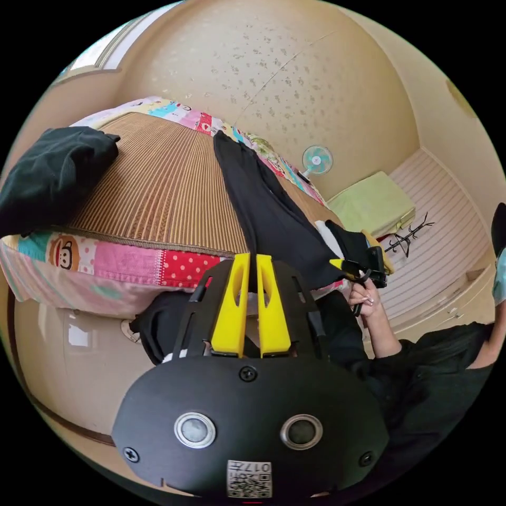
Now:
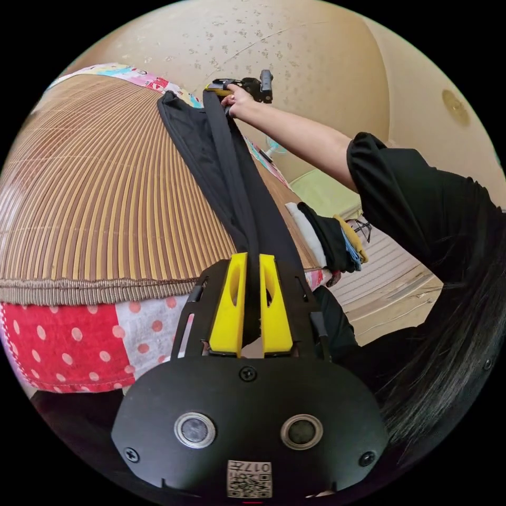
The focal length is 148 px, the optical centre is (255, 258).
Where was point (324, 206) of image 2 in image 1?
[362, 221]
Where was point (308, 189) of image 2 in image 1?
[347, 204]
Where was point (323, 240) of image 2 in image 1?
[345, 253]
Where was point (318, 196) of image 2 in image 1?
[356, 211]
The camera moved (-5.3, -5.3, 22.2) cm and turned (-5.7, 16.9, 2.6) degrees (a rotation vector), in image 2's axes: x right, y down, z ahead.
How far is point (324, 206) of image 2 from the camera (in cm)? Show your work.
Same point in image 1: (362, 221)
Lens distortion: too large to triangulate
Depth ≈ 226.9 cm
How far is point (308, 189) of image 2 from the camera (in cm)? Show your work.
Same point in image 1: (347, 204)
Lens distortion: too large to triangulate
Depth ≈ 241.2 cm
